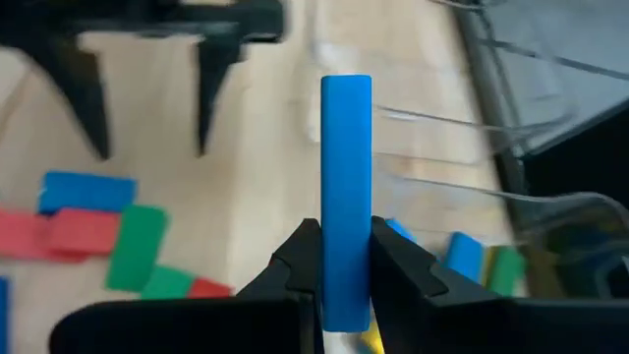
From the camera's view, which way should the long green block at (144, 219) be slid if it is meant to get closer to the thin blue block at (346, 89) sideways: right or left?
right
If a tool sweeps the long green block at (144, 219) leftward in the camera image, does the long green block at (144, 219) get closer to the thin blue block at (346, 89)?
no
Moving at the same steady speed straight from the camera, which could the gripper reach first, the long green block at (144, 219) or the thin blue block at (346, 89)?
the thin blue block
